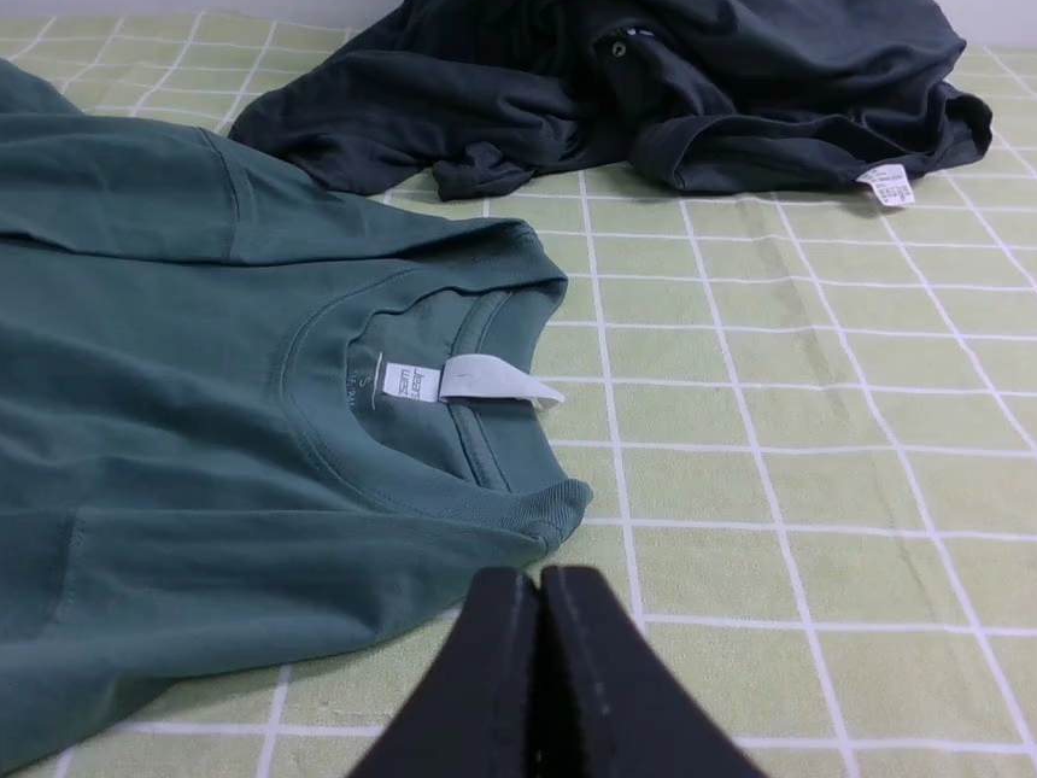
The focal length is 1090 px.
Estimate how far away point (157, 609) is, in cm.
30.2
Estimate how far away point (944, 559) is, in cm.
33.6
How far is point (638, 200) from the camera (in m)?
0.53
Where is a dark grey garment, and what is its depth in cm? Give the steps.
Location: (719, 46)
Edge pixels: (335, 53), (960, 53)
Apparent size = 960 - 335 = 625 px
Actual size: about 31.0 cm
Depth = focal length * actual size / apparent size = 1090 * 31.0 / 625 = 54.1 cm
